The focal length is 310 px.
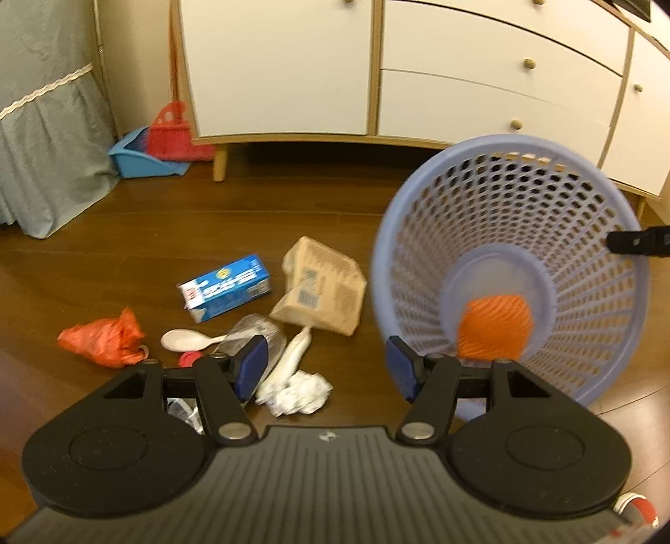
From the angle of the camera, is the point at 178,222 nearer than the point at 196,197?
Yes

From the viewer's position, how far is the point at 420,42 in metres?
0.43

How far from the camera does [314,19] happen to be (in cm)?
41.9

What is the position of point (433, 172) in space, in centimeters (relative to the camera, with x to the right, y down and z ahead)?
(9.0, -7.7, 24.4)

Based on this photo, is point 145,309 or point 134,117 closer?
point 145,309

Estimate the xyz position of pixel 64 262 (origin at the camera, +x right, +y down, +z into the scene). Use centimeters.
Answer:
(-58.4, -0.3, 50.6)

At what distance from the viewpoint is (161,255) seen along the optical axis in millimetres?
518

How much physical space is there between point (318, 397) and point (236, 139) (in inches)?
21.01

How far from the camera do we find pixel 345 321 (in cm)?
37.4

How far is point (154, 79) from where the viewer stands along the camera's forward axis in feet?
2.39

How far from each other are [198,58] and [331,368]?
1.964 feet

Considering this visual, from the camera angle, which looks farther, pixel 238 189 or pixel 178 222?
pixel 238 189

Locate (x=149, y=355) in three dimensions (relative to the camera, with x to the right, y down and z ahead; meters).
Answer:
(-0.248, 0.127, 0.369)

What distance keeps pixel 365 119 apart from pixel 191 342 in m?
0.50

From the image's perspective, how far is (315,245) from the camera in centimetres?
42.2

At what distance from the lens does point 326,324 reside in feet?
1.20

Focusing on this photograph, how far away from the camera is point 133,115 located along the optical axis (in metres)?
0.79

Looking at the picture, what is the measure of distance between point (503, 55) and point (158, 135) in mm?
907

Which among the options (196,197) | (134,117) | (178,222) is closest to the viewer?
(178,222)

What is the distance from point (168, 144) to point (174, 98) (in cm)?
13.7

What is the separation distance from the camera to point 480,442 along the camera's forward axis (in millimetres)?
51

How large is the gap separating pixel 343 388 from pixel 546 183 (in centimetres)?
31.0

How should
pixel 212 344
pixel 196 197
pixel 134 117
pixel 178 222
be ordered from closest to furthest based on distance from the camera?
pixel 212 344 < pixel 178 222 < pixel 196 197 < pixel 134 117
